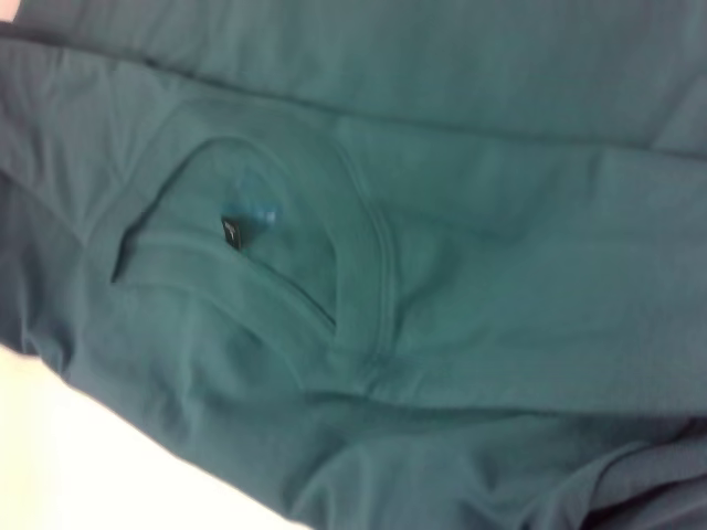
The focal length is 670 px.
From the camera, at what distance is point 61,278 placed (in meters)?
0.398

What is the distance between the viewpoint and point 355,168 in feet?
0.992

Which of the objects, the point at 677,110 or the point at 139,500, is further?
the point at 139,500

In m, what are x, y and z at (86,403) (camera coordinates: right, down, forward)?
(-0.152, 0.076, 0.375)

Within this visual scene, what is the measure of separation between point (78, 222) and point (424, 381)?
0.766 feet

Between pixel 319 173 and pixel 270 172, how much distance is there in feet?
0.096

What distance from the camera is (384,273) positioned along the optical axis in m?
0.286

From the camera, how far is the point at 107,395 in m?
0.358

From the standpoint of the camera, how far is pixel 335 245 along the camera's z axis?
0.989 feet

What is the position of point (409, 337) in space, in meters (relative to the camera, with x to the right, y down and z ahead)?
(0.021, 0.029, 0.279)

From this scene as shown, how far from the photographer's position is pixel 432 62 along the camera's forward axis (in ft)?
0.958

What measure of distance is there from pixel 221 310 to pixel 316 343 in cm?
5.8

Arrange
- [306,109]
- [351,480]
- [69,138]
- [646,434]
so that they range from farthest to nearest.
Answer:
[69,138] → [306,109] → [351,480] → [646,434]

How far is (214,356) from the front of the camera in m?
0.325

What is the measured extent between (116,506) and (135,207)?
0.159 m

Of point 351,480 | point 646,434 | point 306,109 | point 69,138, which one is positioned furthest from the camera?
point 69,138

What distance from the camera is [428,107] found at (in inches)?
11.45

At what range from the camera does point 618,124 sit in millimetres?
251

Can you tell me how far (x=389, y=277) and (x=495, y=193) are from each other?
0.185 feet

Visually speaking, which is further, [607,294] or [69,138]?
[69,138]

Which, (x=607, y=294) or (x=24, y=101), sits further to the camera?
(x=24, y=101)

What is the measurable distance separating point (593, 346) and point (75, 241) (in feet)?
0.967

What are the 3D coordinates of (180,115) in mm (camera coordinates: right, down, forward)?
(-95, -81, 358)
